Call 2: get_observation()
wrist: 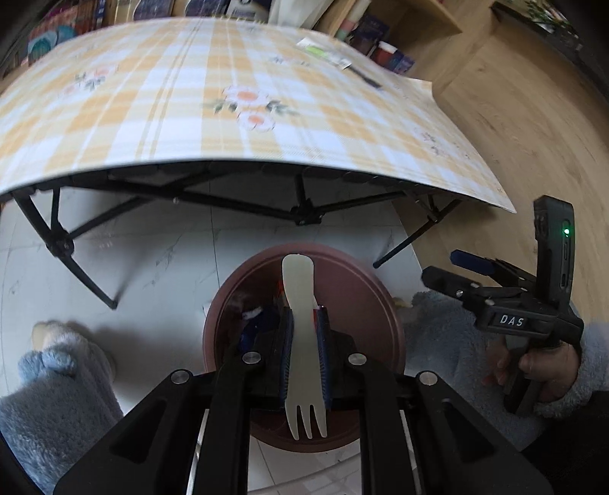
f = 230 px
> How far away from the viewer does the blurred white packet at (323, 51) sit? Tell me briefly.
The camera is 311 mm from the blurred white packet at (323, 51).
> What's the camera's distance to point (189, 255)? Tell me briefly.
Around 570 mm.
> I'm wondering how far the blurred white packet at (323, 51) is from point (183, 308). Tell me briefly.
The distance is about 632 mm.
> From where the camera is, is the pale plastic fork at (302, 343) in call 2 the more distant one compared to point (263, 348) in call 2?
yes
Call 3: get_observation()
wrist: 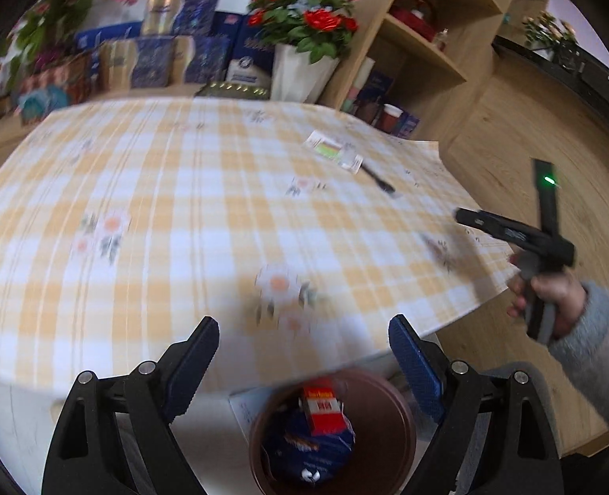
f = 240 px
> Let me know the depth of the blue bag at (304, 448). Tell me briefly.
312 mm, roughly.
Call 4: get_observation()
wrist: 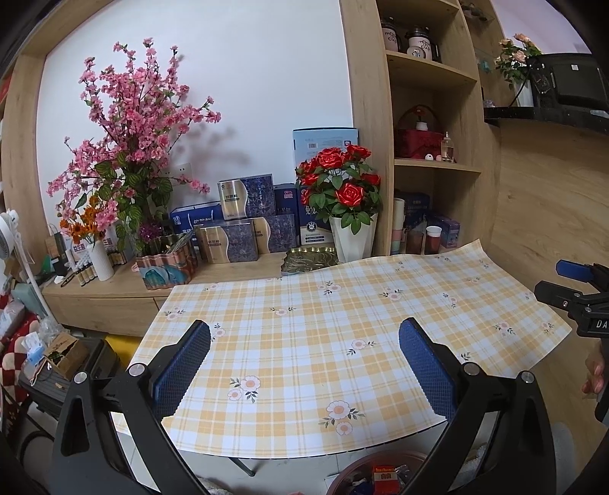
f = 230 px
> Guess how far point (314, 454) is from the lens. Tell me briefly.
The camera is 256 mm from point (314, 454).
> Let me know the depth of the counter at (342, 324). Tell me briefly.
I'd estimate 532 mm.
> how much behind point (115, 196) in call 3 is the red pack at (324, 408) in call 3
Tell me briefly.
Something like 138 mm.
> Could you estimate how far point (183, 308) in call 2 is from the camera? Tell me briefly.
507 mm or so.
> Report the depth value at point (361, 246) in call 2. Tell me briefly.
Roughly 824 mm.
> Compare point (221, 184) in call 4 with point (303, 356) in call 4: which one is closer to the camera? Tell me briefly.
That would be point (303, 356) in call 4.
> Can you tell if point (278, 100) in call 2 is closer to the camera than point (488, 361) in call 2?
yes
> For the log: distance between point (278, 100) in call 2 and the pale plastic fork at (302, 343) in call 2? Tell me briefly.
Best guess: 184 mm.
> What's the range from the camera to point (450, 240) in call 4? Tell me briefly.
About 887 mm from the camera.
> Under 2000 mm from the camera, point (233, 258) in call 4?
yes
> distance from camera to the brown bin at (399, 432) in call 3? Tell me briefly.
It's 297 mm away.
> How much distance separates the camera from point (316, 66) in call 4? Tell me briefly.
Approximately 801 mm.
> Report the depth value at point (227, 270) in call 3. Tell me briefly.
Looks like 199 mm.
